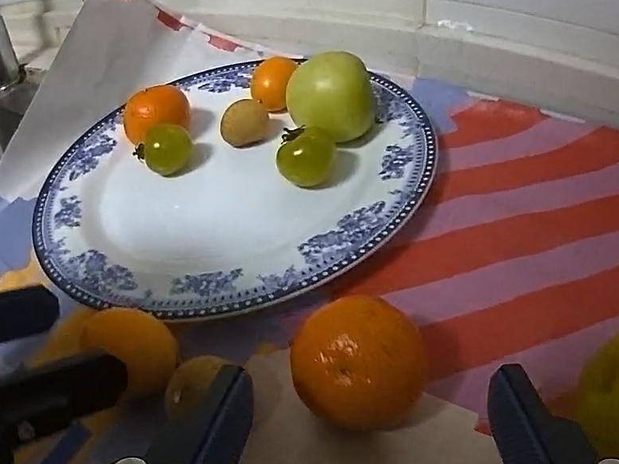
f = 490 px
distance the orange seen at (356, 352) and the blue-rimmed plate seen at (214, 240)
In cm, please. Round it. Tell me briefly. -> Just about 11 cm.
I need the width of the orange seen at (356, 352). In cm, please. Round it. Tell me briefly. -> roughly 4 cm
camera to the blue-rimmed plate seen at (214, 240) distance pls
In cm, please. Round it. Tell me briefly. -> Depth: 21 cm.
